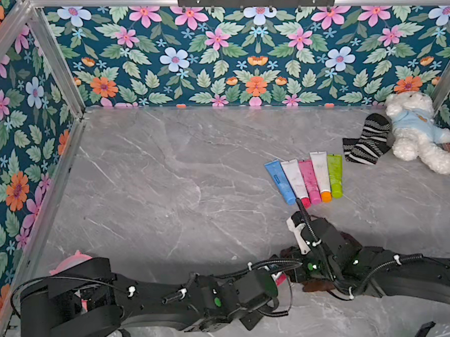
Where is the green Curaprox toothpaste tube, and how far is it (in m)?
(335, 161), 1.080 m
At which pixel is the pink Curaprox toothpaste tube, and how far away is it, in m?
(307, 167), 1.064 m
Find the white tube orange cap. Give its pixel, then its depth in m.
(320, 159), 1.082 m
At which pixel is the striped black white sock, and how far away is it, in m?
(377, 137), 1.121 m
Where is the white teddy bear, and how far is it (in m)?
(417, 136), 1.044 m
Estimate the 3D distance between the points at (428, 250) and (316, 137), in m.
0.432
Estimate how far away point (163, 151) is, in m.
1.116
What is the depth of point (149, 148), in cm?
112.3
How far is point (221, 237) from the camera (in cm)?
94.1
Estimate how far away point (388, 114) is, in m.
1.081
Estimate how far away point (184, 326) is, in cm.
57.8
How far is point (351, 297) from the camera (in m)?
0.643
